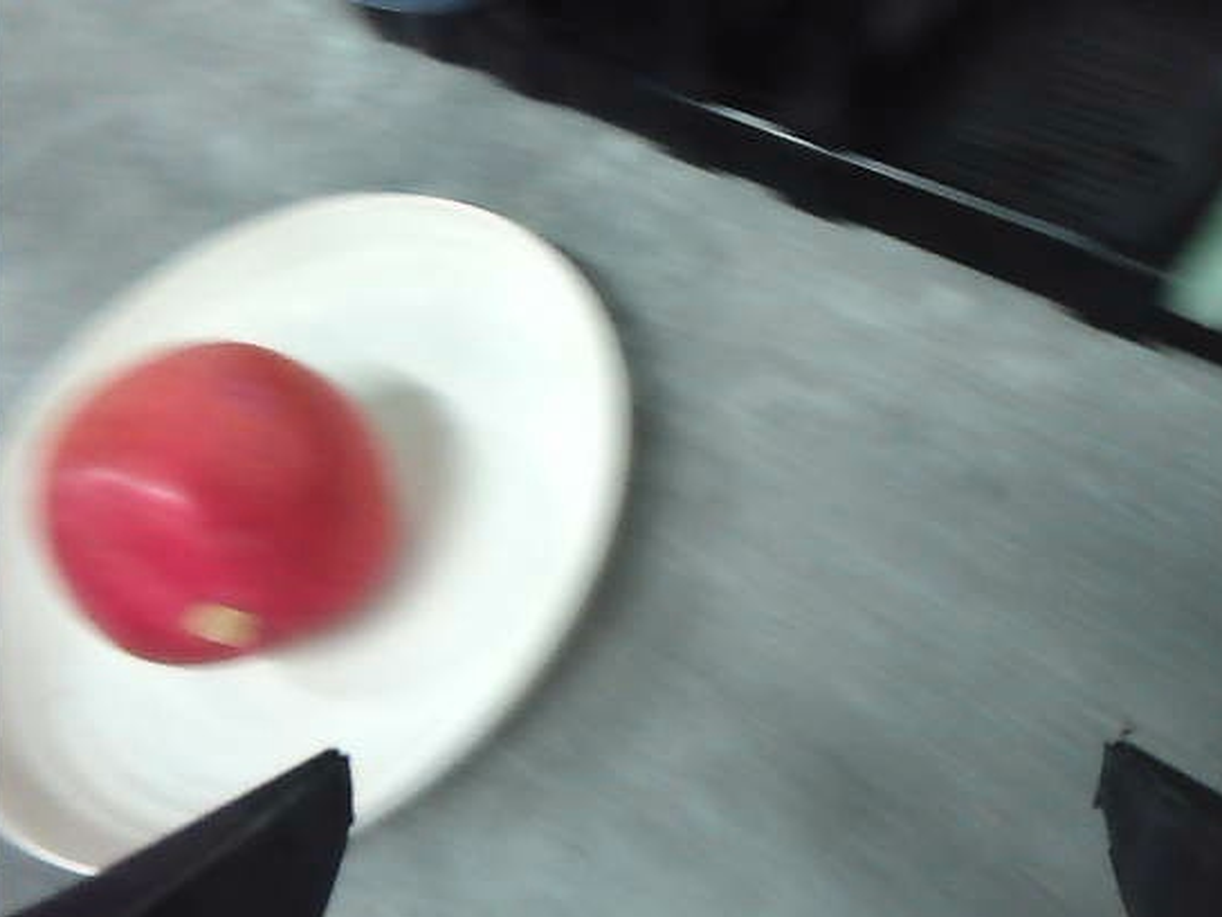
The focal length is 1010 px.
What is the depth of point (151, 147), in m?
0.388
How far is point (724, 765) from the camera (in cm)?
23.3
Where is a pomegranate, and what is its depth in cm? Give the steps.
Pixel: (214, 502)
Endpoints: (158, 353), (268, 650)
Size in the image = √((268 − 158)² + (650 − 353)²) = 317 px
Actual size ≈ 7.5 cm
Depth = focal length × actual size ÷ size in the image = 1010 × 7.5 ÷ 317 = 23.9 cm
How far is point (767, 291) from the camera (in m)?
0.285
